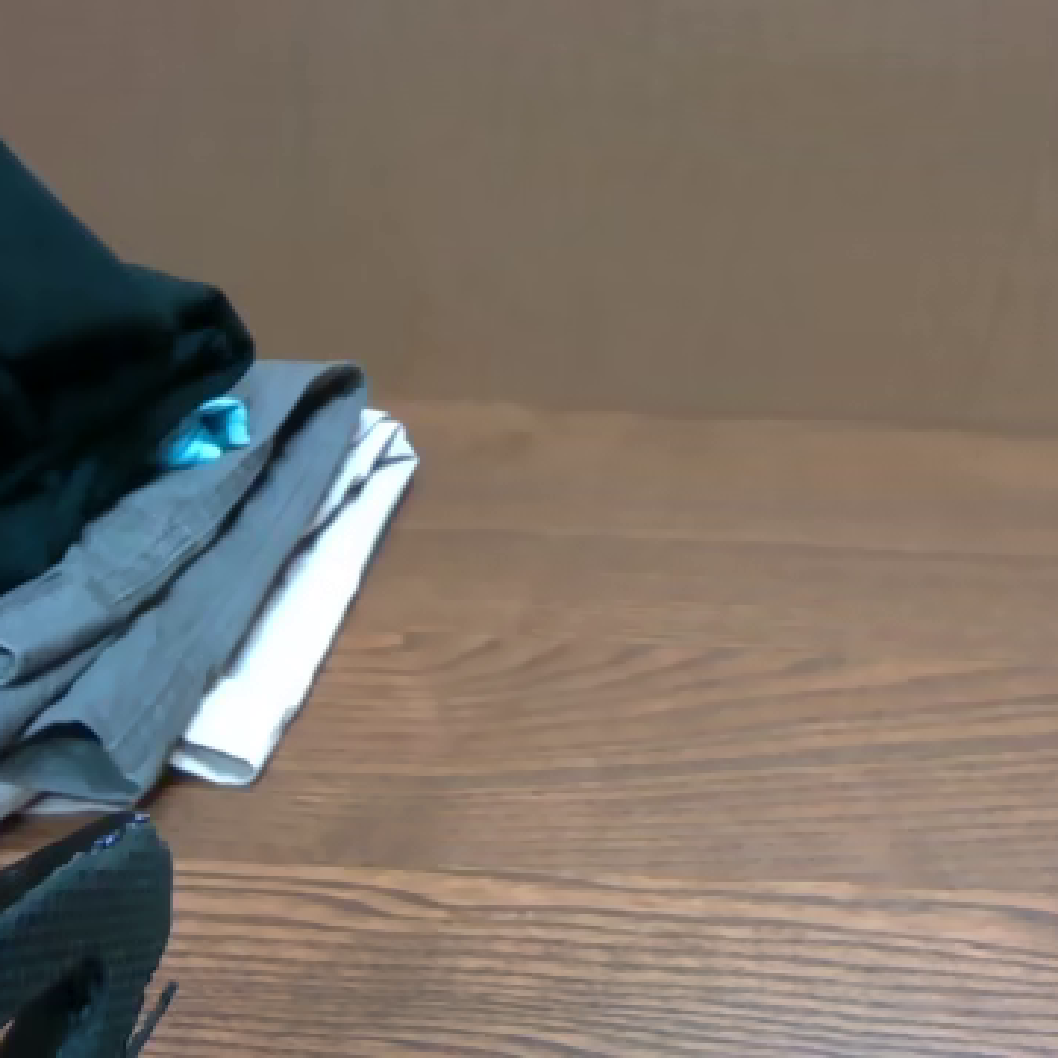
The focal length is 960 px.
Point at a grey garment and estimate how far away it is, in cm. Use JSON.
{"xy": [74, 665], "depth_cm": 29.6}
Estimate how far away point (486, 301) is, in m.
0.581
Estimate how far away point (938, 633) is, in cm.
42.5
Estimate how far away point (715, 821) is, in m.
0.323
